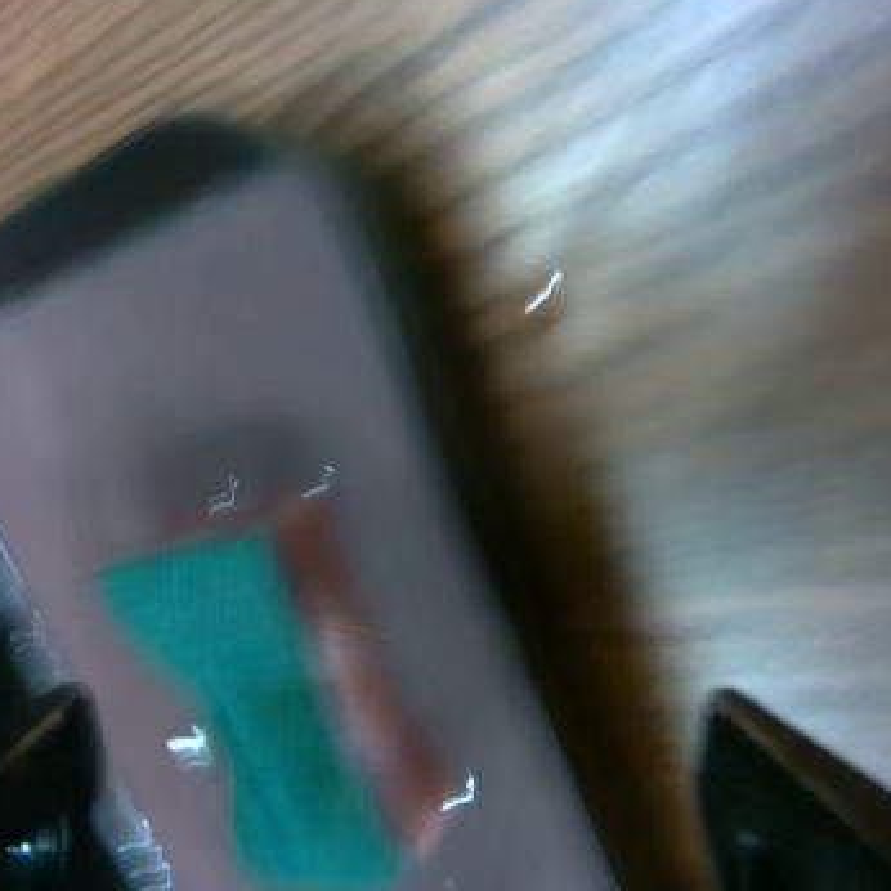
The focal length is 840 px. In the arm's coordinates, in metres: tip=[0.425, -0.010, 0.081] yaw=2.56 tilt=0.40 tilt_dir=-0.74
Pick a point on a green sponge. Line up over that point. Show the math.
Green sponge: at (199, 598)
Where the gripper would land: (562, 458)
Gap right in the image ≈ -0.083 m
Gap up in the image ≈ -0.047 m
Image right, in the arm's axes = (cos(yaw), sin(yaw)) = (cos(2.56), sin(2.56)) = (-0.836, 0.549)
Image up, in the arm's axes = (-sin(yaw), cos(yaw)) = (-0.549, -0.836)
Move = gap right * image right + gap up * image up = -0.083 * (-0.836, 0.549) + (-0.047) * (-0.549, -0.836) = (0.095, -0.006) m
New position = tip + move = (0.425, -0.010) + (0.095, -0.006) = (0.520, -0.016) m
Length of the move = sqrt(0.095^2 + (-0.006)^2) = 0.095 m
Lined up before moving (within 0.02 m)? 0.095 >= 0.02, so no
